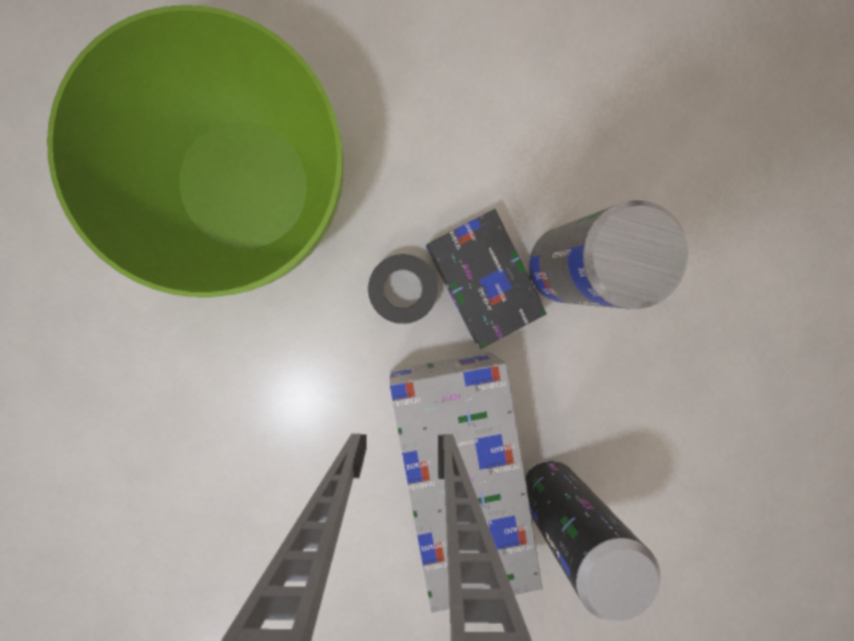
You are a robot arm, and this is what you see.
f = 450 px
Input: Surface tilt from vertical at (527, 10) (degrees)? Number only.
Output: 90
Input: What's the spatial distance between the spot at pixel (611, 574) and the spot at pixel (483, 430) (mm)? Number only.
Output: 118
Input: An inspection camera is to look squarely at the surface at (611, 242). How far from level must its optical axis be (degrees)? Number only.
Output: 90
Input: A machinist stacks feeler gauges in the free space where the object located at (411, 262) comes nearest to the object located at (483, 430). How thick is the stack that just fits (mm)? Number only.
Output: 38
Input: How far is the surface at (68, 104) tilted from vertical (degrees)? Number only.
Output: 2
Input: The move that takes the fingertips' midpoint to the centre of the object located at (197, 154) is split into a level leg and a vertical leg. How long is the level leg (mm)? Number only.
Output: 186
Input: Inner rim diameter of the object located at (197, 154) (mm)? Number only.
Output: 172
